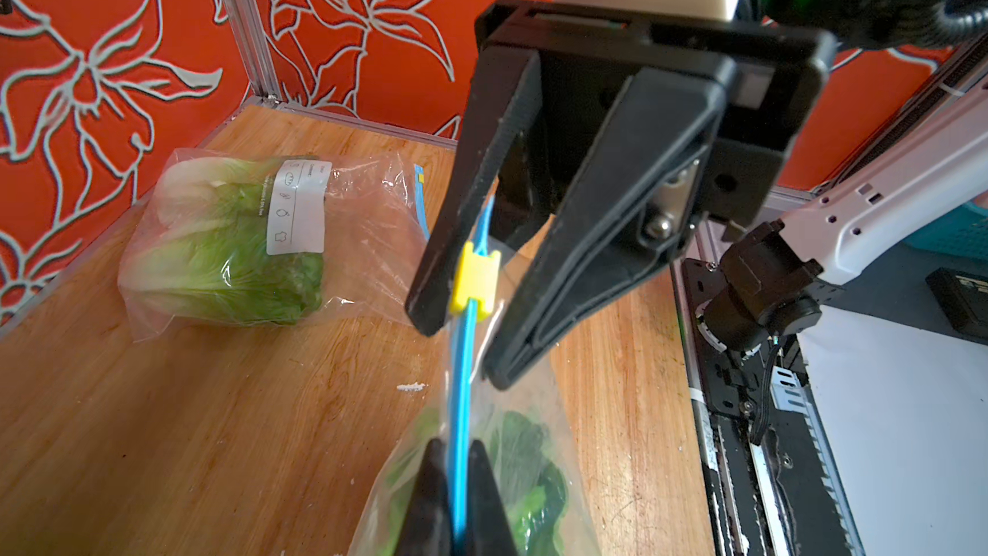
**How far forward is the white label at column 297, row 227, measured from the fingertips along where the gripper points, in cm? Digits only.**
28.5

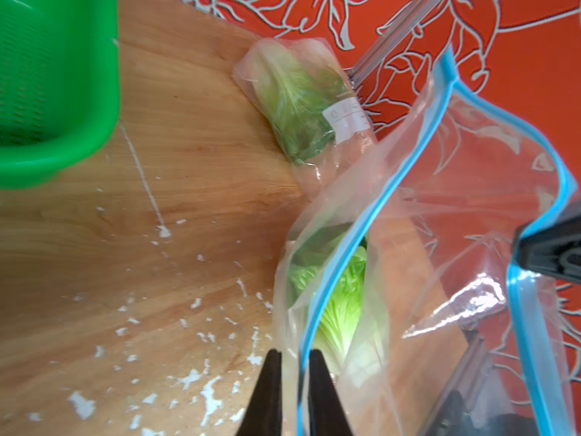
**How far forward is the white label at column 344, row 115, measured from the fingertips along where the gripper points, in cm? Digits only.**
34.5

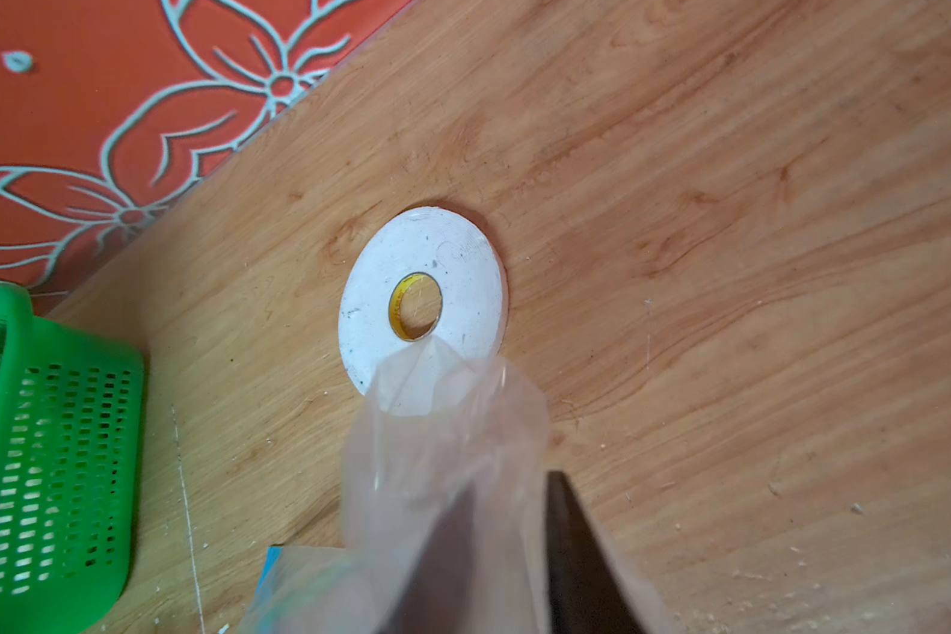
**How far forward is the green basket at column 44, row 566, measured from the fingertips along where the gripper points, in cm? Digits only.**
8.9

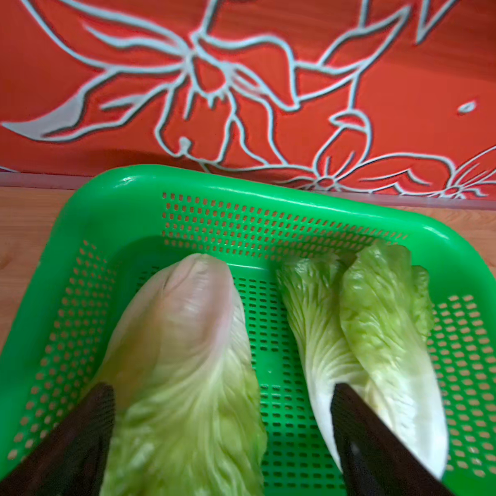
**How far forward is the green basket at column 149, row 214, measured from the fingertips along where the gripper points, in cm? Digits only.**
17.2

